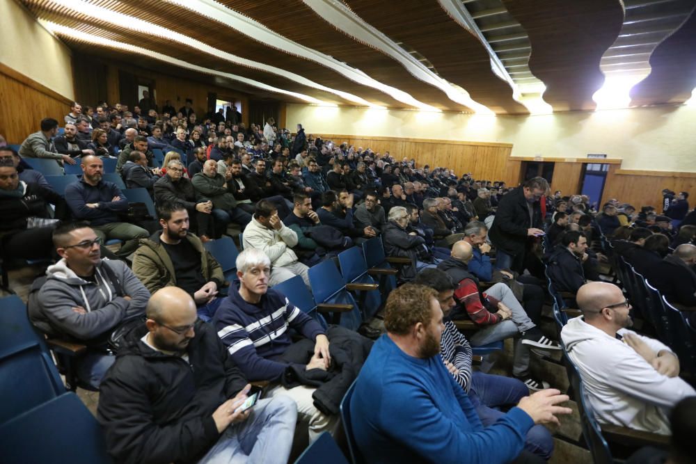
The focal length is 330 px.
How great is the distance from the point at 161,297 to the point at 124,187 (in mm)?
3602

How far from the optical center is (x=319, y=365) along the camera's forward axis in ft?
5.75

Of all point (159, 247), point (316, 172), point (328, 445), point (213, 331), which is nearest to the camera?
point (328, 445)

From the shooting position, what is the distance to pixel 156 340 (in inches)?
53.0

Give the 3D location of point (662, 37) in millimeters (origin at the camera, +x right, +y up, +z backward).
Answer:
(6772, 4185, -7199)

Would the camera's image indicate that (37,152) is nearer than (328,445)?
No

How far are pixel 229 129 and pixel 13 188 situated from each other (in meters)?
9.63

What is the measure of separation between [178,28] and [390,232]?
694 cm

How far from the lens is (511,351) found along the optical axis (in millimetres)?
3029

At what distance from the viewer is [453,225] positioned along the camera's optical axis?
627 cm

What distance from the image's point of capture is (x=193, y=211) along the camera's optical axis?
3.75 m

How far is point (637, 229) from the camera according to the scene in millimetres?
4223

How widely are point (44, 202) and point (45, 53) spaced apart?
22.9ft

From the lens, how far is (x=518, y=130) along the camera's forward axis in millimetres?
14320

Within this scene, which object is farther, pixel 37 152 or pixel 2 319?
pixel 37 152

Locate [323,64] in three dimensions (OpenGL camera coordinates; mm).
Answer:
(-719, 5021, -10000)

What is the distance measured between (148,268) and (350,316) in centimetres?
152

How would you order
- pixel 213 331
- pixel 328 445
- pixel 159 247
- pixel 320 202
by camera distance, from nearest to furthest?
pixel 328 445
pixel 213 331
pixel 159 247
pixel 320 202

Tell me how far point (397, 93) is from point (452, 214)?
9.37 metres

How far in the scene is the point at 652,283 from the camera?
329 cm

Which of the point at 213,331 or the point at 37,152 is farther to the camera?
the point at 37,152

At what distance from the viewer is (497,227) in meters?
4.01

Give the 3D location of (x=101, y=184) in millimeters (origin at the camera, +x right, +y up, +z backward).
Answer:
(-2319, 445, -3141)
